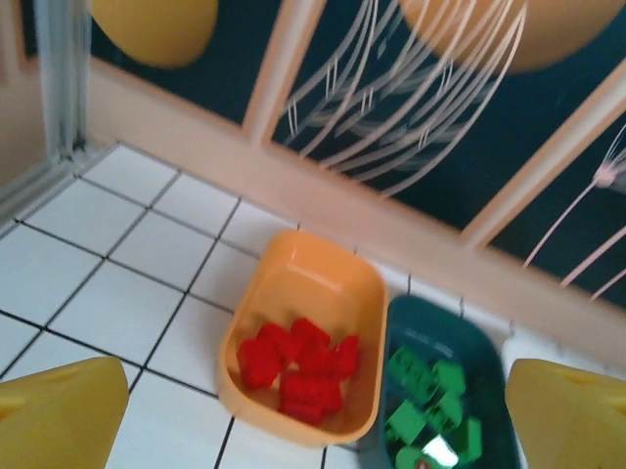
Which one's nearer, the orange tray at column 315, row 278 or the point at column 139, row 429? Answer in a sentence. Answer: The point at column 139, row 429 sits closer.
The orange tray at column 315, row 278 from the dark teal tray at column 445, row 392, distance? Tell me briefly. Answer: Roughly 21.3 cm.
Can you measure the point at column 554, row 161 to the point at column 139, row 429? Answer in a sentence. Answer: I get 54.3 cm.
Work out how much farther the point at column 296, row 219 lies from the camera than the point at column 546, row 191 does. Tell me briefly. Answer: Looks like 10.5 cm.
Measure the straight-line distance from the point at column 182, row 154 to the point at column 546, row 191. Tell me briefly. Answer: Looks like 50.7 cm.
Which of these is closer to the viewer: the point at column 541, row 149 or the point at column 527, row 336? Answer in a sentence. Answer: The closer one is the point at column 541, row 149.
